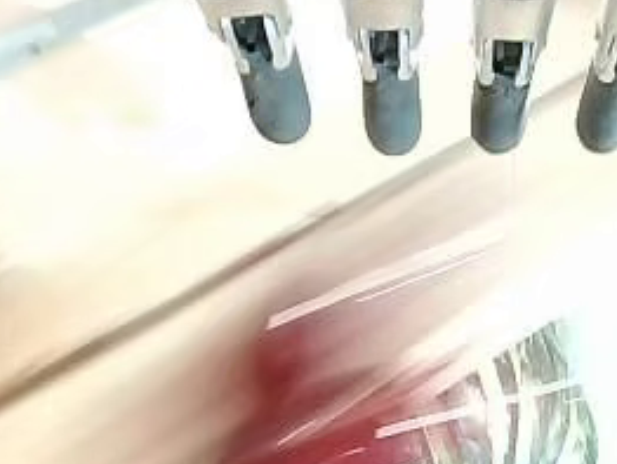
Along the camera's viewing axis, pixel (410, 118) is 6.9 inches out.
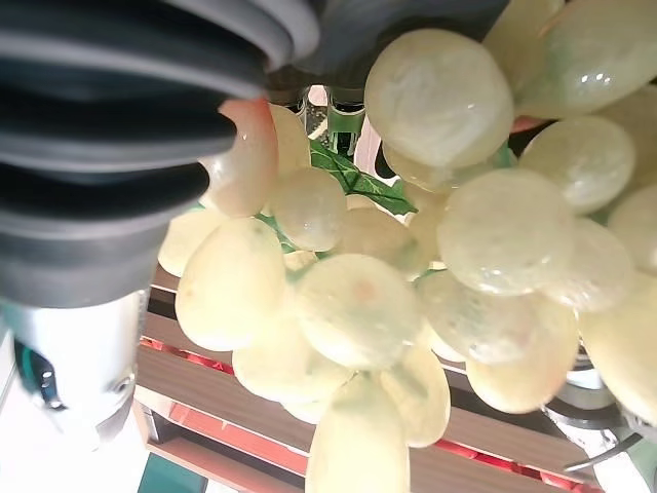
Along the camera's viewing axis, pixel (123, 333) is 3.3 inches out.
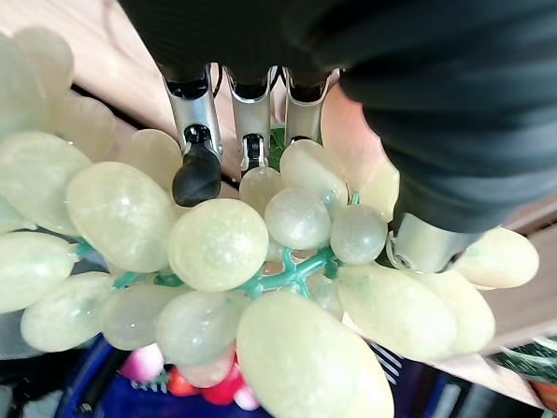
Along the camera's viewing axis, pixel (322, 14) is 1.9 inches out.
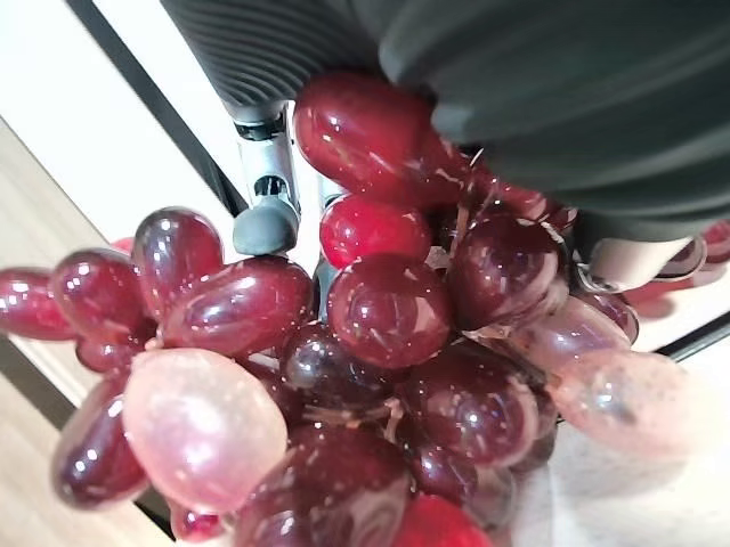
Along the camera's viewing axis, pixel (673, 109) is 1.6 inches out.
